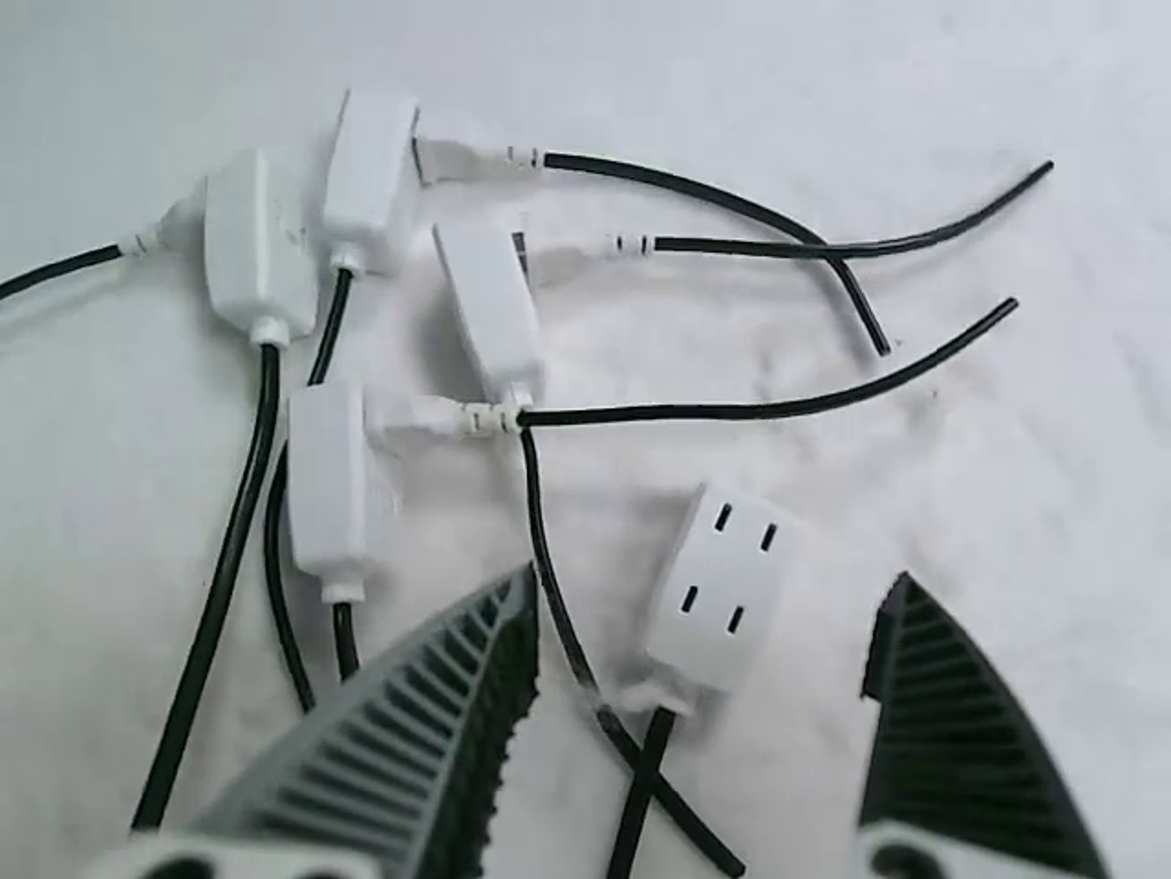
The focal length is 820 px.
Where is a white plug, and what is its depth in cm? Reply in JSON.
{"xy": [725, 566], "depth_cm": 19.9}
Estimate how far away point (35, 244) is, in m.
0.269
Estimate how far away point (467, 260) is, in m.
0.220
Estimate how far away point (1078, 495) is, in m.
0.218
